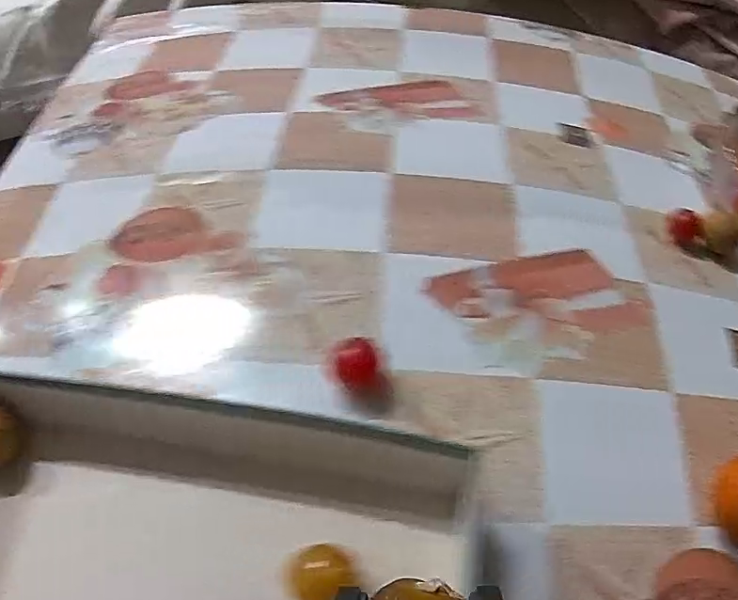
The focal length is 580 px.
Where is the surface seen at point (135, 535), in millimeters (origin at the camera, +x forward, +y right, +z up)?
(185, -86, -80)

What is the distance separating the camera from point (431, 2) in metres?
0.82

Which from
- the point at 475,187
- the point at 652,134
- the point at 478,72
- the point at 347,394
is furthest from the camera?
the point at 478,72

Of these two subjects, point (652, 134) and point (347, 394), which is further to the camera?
point (652, 134)

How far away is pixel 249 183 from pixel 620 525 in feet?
0.81

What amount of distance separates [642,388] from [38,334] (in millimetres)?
279

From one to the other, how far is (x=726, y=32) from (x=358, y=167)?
0.75 metres

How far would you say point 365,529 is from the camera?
190 millimetres

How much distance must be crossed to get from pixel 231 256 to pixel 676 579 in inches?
9.45

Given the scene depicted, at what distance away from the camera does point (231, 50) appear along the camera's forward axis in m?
0.41

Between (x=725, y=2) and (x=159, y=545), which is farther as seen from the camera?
(x=725, y=2)

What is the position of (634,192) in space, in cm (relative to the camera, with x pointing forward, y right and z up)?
(32.1, 15.5, 7.2)

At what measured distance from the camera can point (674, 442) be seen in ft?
0.71

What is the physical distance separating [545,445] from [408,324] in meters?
0.08

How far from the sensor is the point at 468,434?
217 millimetres

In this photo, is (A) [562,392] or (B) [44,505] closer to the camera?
(B) [44,505]

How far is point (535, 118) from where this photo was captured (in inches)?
14.27

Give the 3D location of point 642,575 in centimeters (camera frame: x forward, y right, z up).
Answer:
(18.0, 10.2, -9.8)

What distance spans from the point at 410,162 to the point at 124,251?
0.522 ft

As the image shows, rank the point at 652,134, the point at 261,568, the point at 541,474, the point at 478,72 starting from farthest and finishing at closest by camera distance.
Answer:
the point at 478,72 → the point at 652,134 → the point at 541,474 → the point at 261,568

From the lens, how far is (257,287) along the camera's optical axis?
261 millimetres

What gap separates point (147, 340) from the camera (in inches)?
9.55

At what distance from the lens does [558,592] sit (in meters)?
0.18
